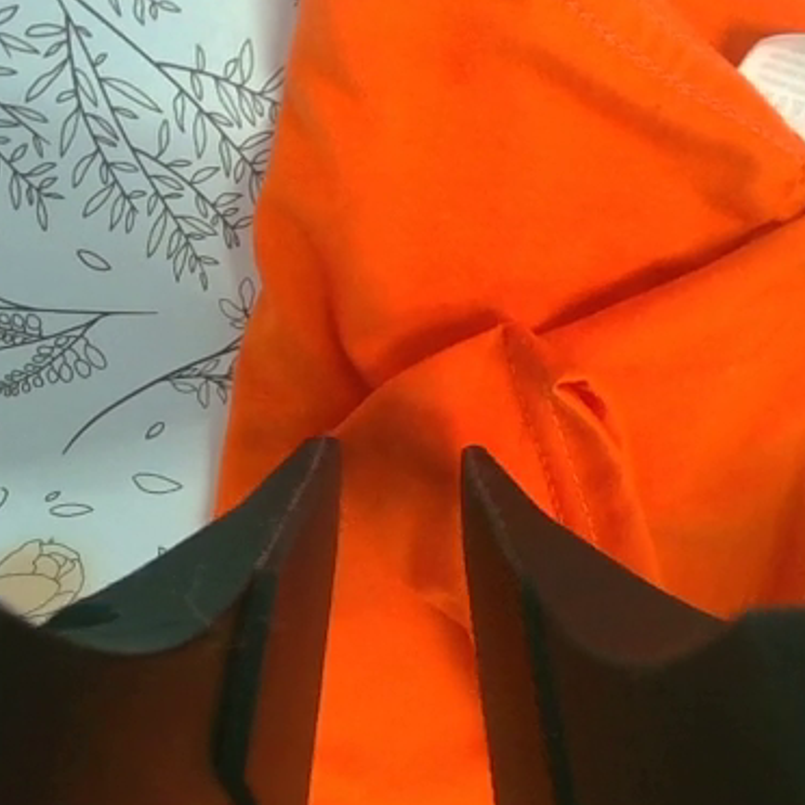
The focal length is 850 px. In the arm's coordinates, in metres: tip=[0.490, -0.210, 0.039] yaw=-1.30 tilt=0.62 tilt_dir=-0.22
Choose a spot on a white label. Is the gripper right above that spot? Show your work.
White label: at (799, 72)
Where the gripper would land: (375, 439)
Gap right in the image ≈ 0.078 m
Gap up in the image ≈ 0.065 m
Image right, in the arm's axes = (cos(yaw), sin(yaw)) = (cos(-1.30), sin(-1.30)) = (0.267, -0.964)
Image up, in the arm's axes = (-sin(yaw), cos(yaw)) = (0.964, 0.267)
Move = gap right * image right + gap up * image up = 0.078 * (0.267, -0.964) + 0.065 * (0.964, 0.267) = (0.083, -0.058) m
New position = tip + move = (0.490, -0.210) + (0.083, -0.058) = (0.573, -0.268) m
Length of the move = sqrt(0.083^2 + (-0.058)^2) = 0.101 m
Lined up (within 0.02 m)? 0.101 >= 0.02, so no
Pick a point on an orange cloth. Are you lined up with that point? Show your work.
Orange cloth: at (760, 358)
Where the gripper would land: (375, 439)
Gap right in the image ≈ 0.080 m
Gap up in the image ≈ 0.010 m
Image right, in the arm's axes = (cos(yaw), sin(yaw)) = (cos(-1.30), sin(-1.30)) = (0.267, -0.964)
Image up, in the arm's axes = (-sin(yaw), cos(yaw)) = (0.964, 0.267)
Move = gap right * image right + gap up * image up = 0.080 * (0.267, -0.964) + 0.010 * (0.964, 0.267) = (0.031, -0.074) m
New position = tip + move = (0.490, -0.210) + (0.031, -0.074) = (0.521, -0.284) m
Length of the move = sqrt(0.031^2 + (-0.074)^2) = 0.080 m
Lined up (within 0.02 m)? 0.080 >= 0.02, so no
